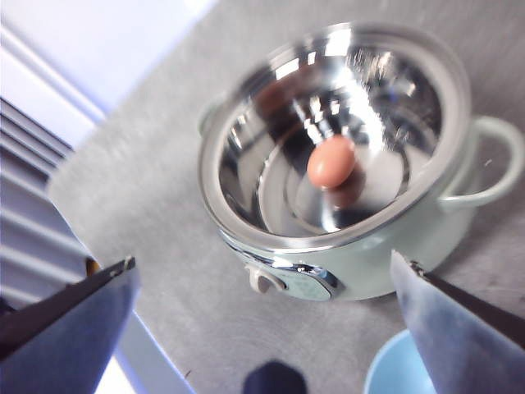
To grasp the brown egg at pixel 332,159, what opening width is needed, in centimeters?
4.4cm.
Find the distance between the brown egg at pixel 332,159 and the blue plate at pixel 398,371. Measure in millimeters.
187mm.
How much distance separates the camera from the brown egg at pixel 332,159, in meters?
0.353m.
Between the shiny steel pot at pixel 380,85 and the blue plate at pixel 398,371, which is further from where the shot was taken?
The shiny steel pot.
